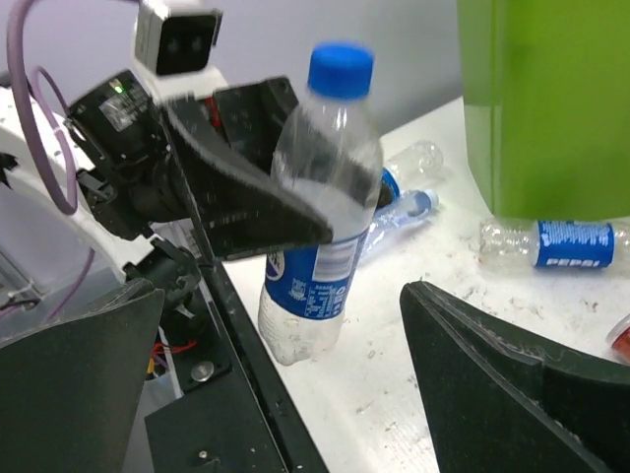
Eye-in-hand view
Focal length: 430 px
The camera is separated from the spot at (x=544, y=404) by 7.3 cm.
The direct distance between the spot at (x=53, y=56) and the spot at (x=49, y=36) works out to 2.6 cm.
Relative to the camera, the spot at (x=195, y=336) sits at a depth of 58.4 cm.
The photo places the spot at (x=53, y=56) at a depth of 59.5 cm.
